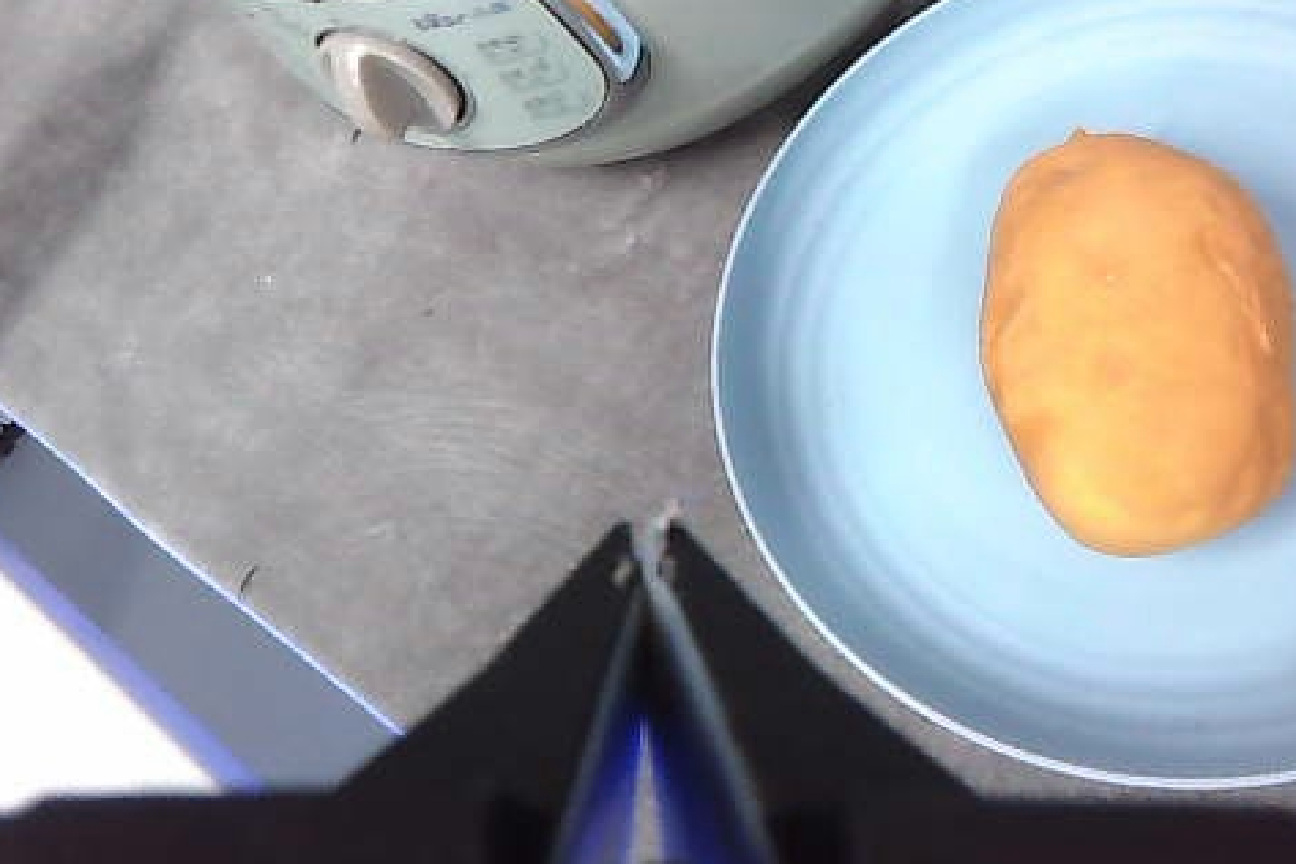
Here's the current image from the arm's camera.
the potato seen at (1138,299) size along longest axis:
8.7 cm
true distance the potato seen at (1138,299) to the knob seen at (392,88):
18.5 cm
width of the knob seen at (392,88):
3.9 cm
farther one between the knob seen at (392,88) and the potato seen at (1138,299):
The knob
